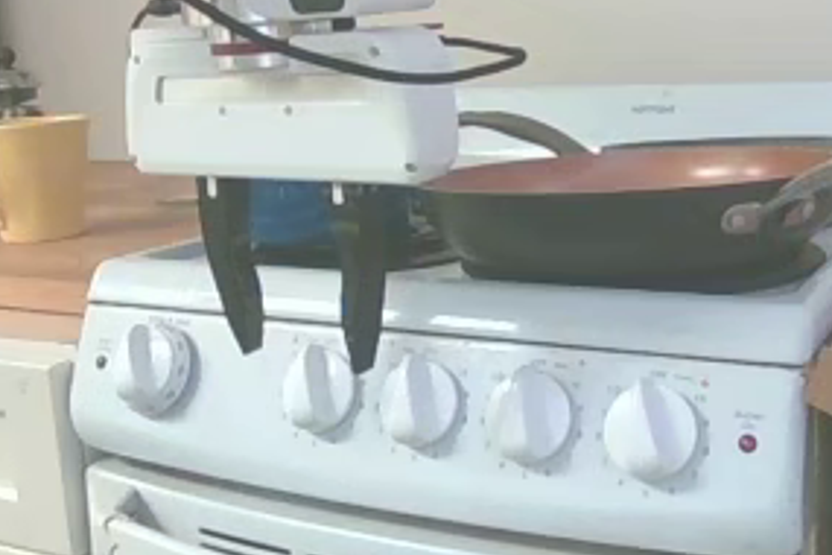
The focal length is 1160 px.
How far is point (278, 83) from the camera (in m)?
0.575
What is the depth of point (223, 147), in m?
0.599
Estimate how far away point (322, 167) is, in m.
0.565
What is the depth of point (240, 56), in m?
0.565
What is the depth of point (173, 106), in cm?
61.5
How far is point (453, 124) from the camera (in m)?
0.552
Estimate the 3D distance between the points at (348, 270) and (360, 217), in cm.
2.9
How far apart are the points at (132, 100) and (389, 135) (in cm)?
17.4
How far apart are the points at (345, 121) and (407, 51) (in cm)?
4.9
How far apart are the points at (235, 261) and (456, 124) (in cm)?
15.5
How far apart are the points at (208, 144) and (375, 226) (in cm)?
10.3
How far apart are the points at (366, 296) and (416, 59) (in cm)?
12.6
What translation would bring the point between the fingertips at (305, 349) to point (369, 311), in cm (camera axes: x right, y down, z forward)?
3.7, -2.4, -3.1
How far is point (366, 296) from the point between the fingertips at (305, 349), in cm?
6.0
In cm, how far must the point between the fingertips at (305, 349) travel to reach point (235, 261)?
6.0
